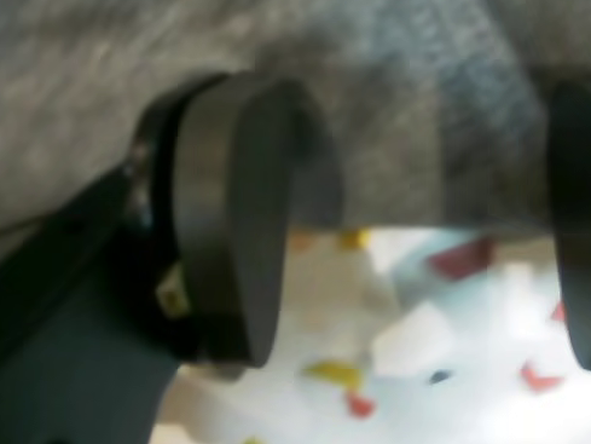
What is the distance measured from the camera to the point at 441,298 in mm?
142

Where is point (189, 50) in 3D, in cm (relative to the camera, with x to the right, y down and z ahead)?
(-1.7, -2.9, 11.7)

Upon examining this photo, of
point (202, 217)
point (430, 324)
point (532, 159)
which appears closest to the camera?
point (202, 217)

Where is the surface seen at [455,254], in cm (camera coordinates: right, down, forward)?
(3.4, 0.7, 13.8)

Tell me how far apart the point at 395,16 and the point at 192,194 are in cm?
4.8

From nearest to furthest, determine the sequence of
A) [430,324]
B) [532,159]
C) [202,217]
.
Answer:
[202,217], [532,159], [430,324]

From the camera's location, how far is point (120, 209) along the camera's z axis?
3.51 inches

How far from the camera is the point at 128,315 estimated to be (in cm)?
8.9

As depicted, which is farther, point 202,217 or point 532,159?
point 532,159

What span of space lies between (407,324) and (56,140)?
0.078 meters

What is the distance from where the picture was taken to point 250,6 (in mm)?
112

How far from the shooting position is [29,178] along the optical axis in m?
0.127

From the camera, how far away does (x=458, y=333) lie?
0.471 feet

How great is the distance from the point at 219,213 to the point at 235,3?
0.146 feet

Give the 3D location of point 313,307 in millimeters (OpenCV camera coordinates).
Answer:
(5, 18, 147)

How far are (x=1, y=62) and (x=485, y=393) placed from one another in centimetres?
11.7

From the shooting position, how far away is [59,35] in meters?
0.120

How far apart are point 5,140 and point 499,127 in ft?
0.284

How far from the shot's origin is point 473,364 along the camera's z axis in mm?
146

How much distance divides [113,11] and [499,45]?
6.6 centimetres

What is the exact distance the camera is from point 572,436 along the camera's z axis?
0.146 m
